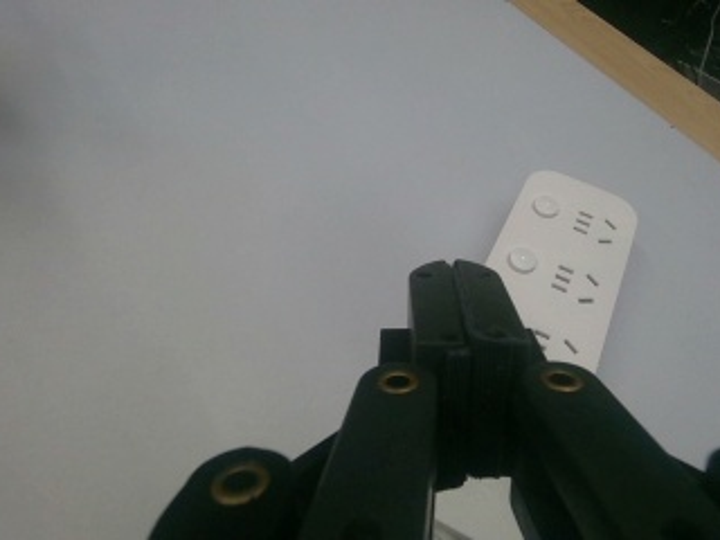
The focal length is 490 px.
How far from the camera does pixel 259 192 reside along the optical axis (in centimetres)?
31.1

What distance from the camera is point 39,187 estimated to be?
0.307 m

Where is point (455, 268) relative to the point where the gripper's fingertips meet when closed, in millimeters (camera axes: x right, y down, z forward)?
(4, -7, -2)

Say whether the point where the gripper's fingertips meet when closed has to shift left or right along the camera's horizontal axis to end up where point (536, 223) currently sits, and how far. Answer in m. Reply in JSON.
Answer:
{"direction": "right", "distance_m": 0.079}

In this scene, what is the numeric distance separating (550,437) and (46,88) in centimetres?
41.3

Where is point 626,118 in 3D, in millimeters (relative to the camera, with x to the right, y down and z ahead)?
(207, -118, 363)

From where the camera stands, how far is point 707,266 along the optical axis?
28.7 cm

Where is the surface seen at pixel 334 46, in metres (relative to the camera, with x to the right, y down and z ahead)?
(-0.020, -0.184, 0.402)

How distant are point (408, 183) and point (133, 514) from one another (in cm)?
23.0

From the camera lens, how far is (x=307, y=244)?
28.9cm

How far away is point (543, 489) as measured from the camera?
6.3 centimetres

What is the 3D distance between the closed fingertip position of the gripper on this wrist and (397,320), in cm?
15.3

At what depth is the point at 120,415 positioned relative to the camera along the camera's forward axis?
0.232m

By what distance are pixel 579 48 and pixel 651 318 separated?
29.1 cm

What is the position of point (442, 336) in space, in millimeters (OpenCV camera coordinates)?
(13, 11, 79)

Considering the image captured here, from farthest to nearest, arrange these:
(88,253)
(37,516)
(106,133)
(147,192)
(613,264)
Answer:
(106,133) > (147,192) > (88,253) > (613,264) > (37,516)

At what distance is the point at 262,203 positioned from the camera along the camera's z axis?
30.6 centimetres

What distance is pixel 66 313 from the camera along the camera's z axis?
260mm

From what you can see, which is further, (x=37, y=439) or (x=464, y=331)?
(x=37, y=439)

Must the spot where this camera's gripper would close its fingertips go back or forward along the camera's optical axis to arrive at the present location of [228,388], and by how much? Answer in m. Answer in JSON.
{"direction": "forward", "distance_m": 0.129}

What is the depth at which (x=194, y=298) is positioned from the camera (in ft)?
0.878

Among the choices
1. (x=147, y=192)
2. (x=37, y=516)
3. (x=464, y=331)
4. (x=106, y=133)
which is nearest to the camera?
(x=464, y=331)

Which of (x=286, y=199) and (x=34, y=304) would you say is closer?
(x=34, y=304)

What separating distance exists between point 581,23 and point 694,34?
1628 millimetres

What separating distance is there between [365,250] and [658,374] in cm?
17.3

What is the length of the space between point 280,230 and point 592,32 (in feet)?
1.242

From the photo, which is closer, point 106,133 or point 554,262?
point 554,262
